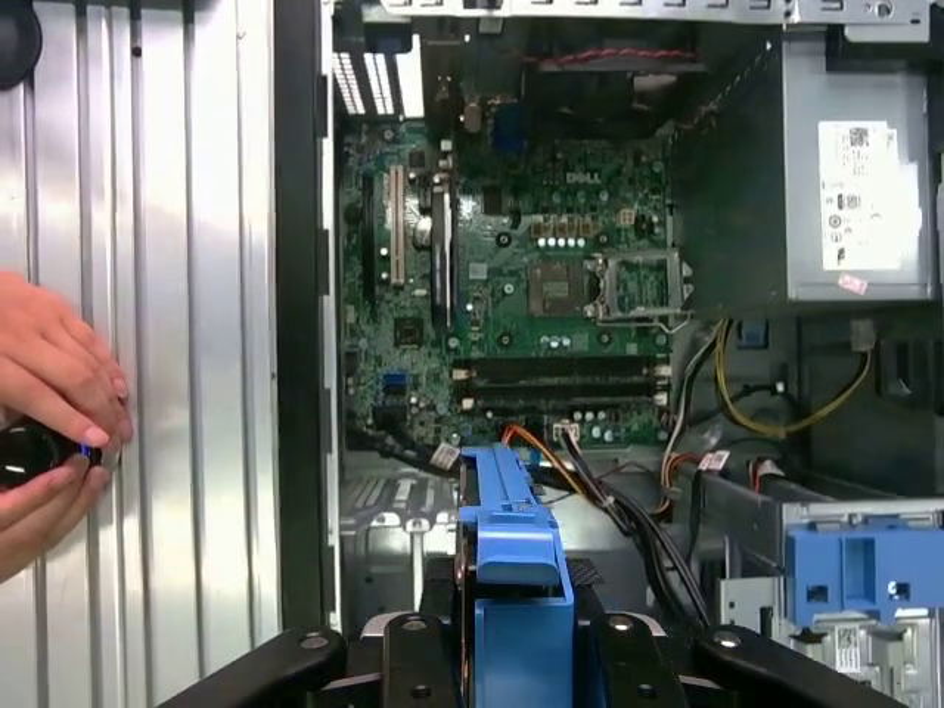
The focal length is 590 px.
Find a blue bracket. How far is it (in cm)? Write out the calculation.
Position in the image: (876, 568)
Endpoints: (863, 524), (866, 614)
Apparent size = √((866 - 863)² + (614 - 524)²) = 90 px
Physical size ≈ 4.4 cm
Depth = focal length × physical size / apparent size = 590 × 4.4 / 90 = 28.8 cm
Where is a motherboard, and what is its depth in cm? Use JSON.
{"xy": [512, 280], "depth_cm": 43.6}
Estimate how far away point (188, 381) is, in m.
0.445
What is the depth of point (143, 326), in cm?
44.4
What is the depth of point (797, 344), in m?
0.455
